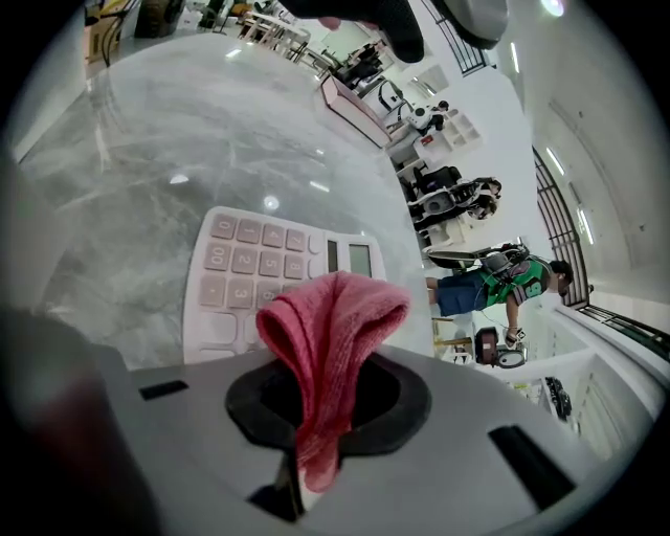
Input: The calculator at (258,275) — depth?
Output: 100mm
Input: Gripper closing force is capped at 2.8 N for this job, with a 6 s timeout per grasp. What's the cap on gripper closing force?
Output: The gripper closing force is capped at 2.8 N.
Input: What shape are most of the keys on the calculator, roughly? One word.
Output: Square
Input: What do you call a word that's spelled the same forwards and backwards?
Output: It's called a palindrome.
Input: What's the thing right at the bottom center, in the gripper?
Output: It's a folded piece of reddish-pink cloth.
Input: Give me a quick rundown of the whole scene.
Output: A wrist or gripper camera looks across a shiny gray marbled tabletop, with a pink cloth at the gripper and a light-colored calculator just beyond it. The background is a bright white room, tilted sideways in the view, with people, equipment and shelving. One person on the right wears a green top and blue shorts.
